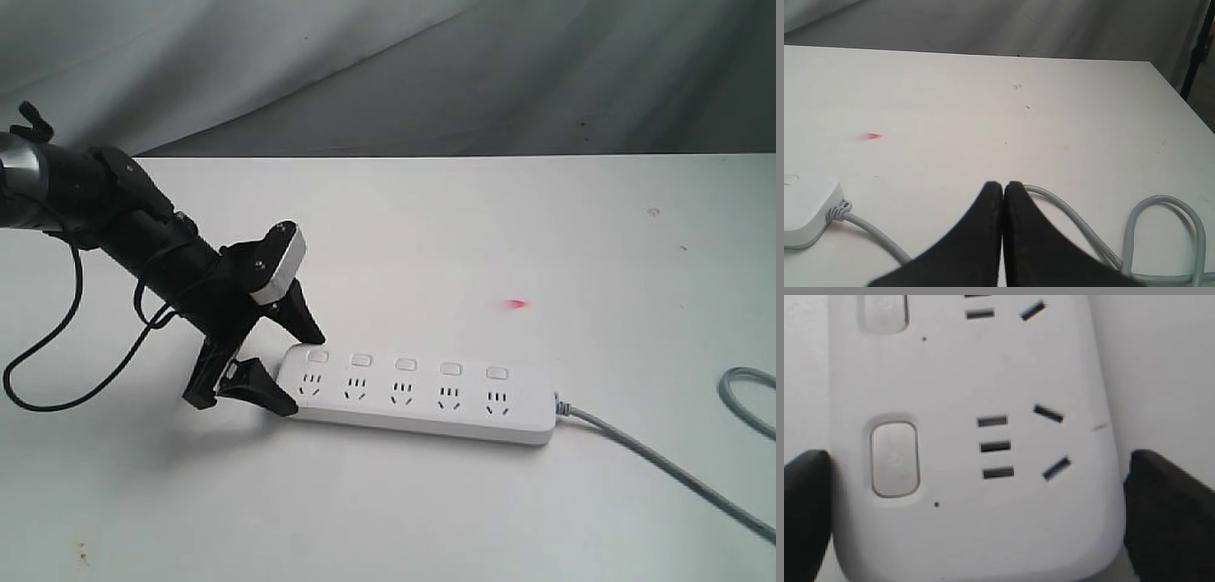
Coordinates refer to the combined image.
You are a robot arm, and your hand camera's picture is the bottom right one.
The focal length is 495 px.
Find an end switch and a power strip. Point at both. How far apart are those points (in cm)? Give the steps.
End switch: pixel (895, 456), depth ≈ 11.4 cm
Power strip: pixel (979, 537), depth ≈ 11.0 cm
Difference across the image ≈ 2.6 cm
Depth difference = 11.4 - 11.0 = 0.4 cm
Distance = √(difference across the image² + depth difference²) = √(2.6² + 0.4²) = 2.6 cm
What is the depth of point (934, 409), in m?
0.116
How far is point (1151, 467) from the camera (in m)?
0.107
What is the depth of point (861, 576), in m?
0.109
